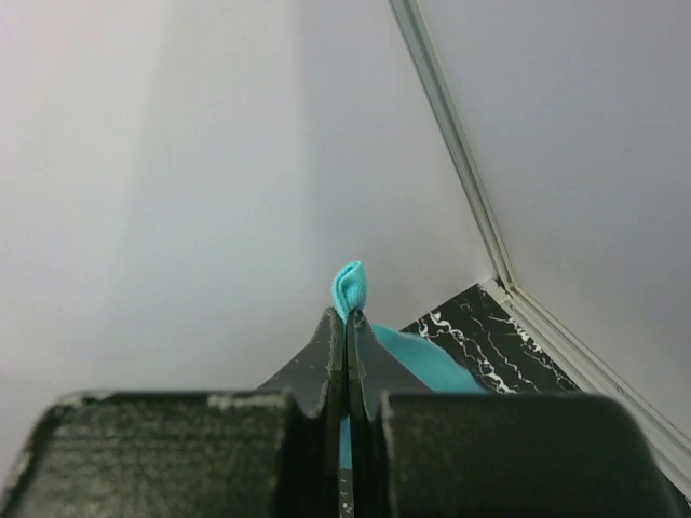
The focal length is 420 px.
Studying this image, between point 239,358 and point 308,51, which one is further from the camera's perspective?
point 239,358

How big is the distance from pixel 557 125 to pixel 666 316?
0.818ft

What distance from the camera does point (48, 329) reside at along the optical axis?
0.70 m

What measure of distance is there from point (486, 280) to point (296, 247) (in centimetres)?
44.6

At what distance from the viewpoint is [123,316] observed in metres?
0.73

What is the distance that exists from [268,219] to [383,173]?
21.5 cm

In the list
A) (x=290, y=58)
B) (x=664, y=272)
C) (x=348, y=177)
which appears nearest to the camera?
(x=664, y=272)

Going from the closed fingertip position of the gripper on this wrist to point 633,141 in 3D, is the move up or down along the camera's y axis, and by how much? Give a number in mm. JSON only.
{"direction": "up", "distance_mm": 129}

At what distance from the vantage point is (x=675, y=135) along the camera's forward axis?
1.098ft

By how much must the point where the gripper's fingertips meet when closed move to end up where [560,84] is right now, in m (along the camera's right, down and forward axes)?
(0.213, -0.199, 0.270)

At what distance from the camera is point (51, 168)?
1.912ft

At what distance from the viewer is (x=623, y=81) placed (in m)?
0.35

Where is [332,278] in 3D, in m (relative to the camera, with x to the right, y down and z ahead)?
(-0.035, 0.030, 0.824)

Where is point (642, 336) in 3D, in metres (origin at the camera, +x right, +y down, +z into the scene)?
(0.383, 0.095, 0.546)

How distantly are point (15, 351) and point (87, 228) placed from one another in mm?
271

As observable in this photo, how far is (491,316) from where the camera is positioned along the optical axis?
85.9cm

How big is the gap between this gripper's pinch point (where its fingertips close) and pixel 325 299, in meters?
0.70

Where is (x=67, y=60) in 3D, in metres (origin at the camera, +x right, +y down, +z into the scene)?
(-0.357, -0.256, 0.528)

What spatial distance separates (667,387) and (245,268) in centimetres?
66.2

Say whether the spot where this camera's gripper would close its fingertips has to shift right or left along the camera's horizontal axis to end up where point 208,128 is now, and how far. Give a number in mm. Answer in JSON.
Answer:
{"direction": "left", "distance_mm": 205}

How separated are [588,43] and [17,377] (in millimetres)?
954

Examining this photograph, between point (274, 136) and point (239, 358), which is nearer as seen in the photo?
point (274, 136)

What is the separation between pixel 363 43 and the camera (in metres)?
0.62

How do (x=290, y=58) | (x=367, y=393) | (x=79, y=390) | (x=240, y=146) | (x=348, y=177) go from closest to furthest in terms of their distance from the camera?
(x=367, y=393) < (x=290, y=58) < (x=240, y=146) < (x=348, y=177) < (x=79, y=390)

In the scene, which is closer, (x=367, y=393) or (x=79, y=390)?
(x=367, y=393)

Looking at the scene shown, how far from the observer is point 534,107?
47.9 centimetres

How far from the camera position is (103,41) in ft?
1.73
